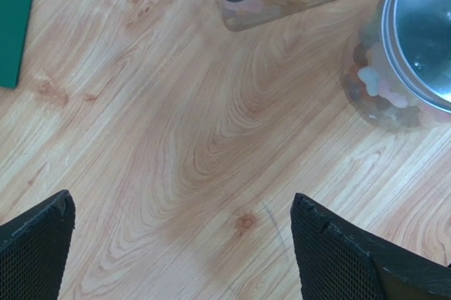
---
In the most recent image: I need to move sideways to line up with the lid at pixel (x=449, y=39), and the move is 12.0 centimeters to the right.
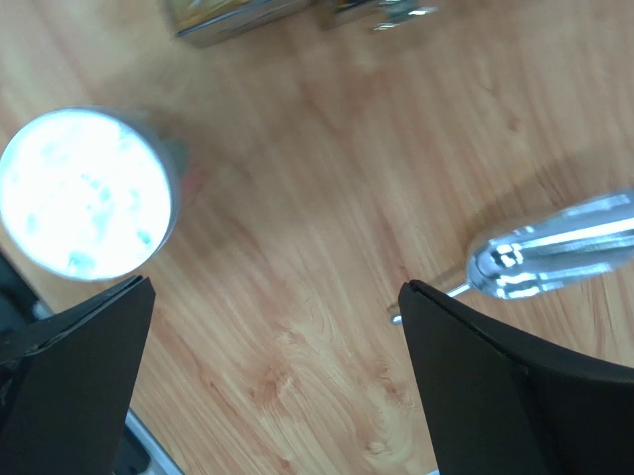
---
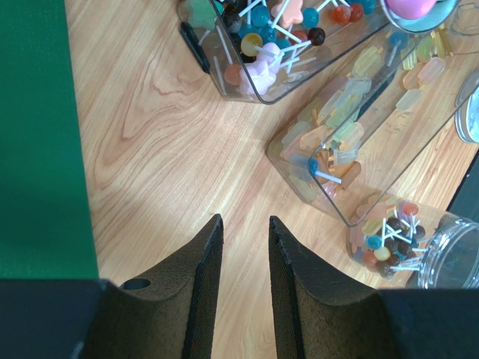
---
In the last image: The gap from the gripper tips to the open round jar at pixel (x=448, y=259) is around 22.7 centimeters.
